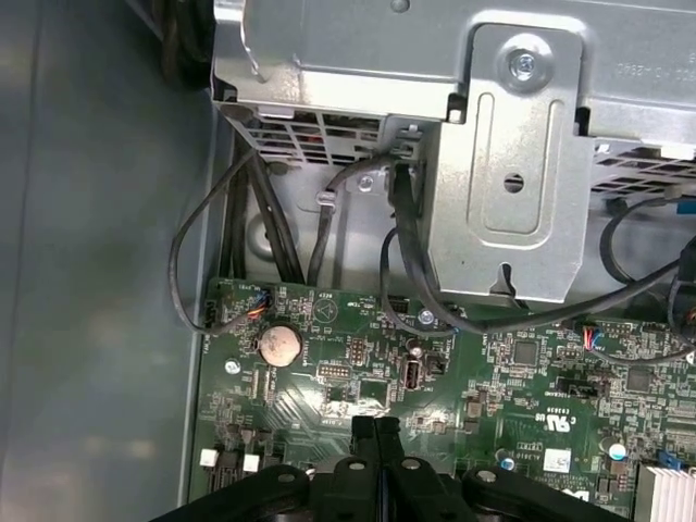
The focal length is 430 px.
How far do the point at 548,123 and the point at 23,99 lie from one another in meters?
0.138

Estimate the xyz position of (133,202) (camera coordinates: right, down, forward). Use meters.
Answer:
(-0.070, -0.021, 0.142)

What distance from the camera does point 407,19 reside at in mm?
132

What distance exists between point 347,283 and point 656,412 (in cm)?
16.9

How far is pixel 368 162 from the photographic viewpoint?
195 millimetres

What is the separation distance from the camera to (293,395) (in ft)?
0.714

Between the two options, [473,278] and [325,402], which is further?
[325,402]

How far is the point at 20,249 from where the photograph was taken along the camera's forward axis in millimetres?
94

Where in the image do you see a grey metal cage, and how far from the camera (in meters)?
[512,196], 0.133 meters

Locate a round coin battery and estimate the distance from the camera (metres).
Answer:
(280, 346), 0.211 metres

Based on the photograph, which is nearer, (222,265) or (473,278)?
(473,278)

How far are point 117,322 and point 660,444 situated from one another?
0.837 ft

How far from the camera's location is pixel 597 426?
0.215 m

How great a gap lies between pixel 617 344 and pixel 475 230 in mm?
136

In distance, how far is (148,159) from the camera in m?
0.149

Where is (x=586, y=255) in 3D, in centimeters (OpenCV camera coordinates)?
(12.8, -0.6, 22.7)

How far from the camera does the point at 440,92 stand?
0.441ft

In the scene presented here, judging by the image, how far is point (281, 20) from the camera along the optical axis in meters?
0.133

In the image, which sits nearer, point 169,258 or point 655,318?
point 169,258
